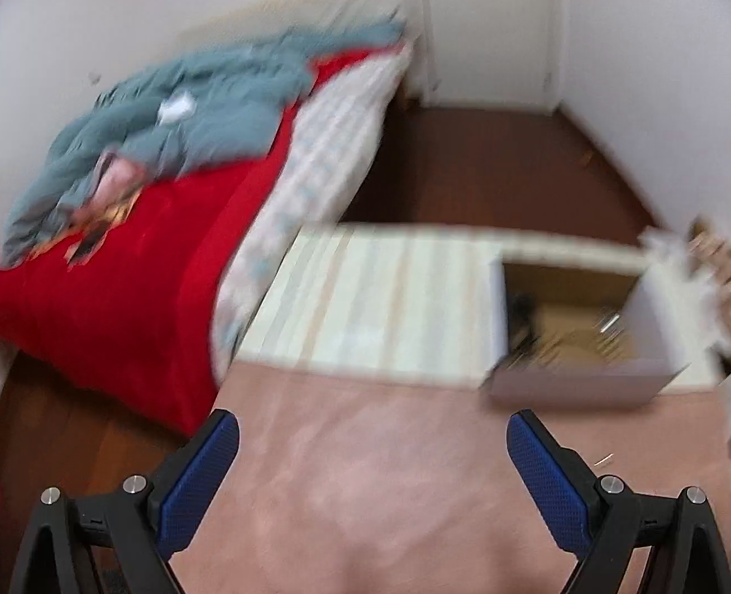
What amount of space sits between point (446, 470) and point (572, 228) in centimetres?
115.1

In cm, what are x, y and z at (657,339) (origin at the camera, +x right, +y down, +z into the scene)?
(27.8, 3.6, 23.6)

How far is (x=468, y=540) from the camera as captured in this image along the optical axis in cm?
20.7

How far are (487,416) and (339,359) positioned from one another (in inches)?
5.99

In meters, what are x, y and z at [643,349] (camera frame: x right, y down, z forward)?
(0.283, 0.049, 0.260)

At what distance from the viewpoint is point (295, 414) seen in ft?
0.985

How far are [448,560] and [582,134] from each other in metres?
2.172

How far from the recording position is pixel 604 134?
131.0 cm

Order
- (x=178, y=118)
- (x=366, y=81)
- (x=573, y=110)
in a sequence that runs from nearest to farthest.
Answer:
(x=178, y=118) → (x=366, y=81) → (x=573, y=110)

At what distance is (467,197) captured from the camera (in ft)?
4.105

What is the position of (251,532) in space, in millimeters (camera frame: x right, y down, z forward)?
(-98, 197, 228)

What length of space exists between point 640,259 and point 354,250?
0.409 meters

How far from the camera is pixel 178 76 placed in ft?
2.439

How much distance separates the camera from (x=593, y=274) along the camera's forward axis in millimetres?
290

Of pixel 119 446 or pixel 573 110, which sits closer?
pixel 119 446

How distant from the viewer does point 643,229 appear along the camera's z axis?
1041 millimetres

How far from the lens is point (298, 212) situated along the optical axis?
0.490 metres

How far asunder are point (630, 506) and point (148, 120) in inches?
42.93

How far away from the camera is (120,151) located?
1.834ft

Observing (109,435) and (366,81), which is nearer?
(109,435)

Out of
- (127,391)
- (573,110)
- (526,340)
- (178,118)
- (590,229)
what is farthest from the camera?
(573,110)

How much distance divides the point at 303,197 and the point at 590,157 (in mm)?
1704

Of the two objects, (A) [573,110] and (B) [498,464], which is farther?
(A) [573,110]
